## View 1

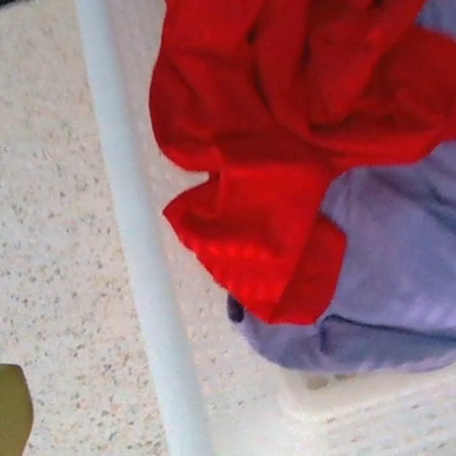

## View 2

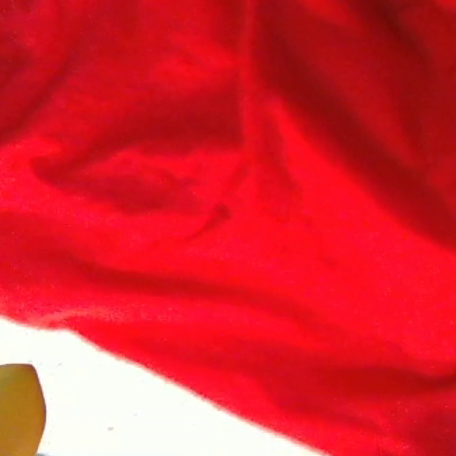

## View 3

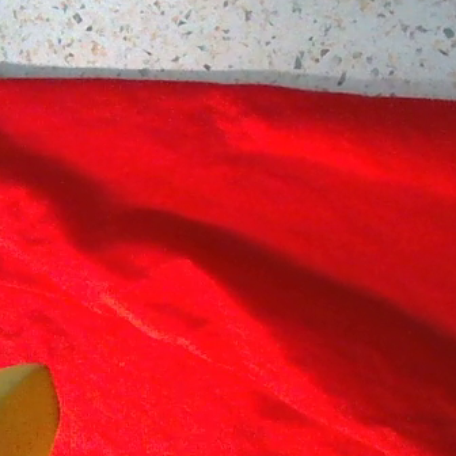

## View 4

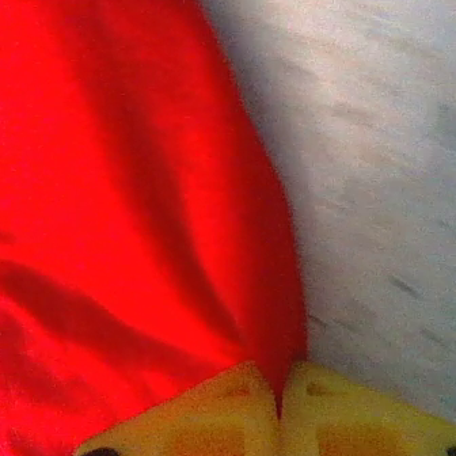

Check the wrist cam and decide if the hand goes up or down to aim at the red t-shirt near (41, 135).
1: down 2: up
2
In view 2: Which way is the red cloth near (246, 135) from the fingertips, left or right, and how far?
0.6 inches left
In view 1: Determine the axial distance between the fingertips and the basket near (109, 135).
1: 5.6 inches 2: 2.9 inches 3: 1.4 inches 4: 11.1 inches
1
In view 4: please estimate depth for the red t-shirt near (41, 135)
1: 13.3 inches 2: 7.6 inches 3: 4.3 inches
3
